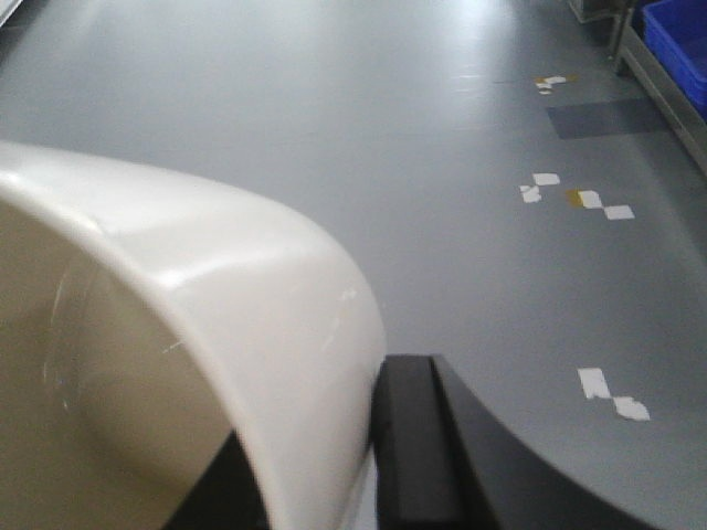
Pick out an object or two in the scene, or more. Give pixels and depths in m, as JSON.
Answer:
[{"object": "floor", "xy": [331, 88], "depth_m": 1.955}, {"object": "white bin", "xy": [221, 286], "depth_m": 0.088}]

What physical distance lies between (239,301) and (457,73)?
198.7 centimetres

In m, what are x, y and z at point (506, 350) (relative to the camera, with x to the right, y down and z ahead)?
(0.343, 0.233, 1.224)

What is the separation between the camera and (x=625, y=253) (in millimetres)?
1383

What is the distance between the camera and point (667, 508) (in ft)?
3.200

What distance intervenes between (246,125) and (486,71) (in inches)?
33.82

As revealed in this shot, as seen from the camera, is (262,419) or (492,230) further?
(492,230)

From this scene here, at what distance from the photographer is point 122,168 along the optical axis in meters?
0.116

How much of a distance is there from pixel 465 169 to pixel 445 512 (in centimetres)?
160.8

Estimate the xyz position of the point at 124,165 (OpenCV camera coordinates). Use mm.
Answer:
(-52, -18, 124)

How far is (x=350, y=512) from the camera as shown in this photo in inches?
4.17

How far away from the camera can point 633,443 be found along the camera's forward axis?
105.5 cm

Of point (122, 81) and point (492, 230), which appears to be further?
point (122, 81)

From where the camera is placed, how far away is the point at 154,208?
95mm

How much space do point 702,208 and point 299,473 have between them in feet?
6.002

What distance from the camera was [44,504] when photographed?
0.543 feet

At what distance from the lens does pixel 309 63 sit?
206.1 centimetres

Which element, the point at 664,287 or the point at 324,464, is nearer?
the point at 324,464
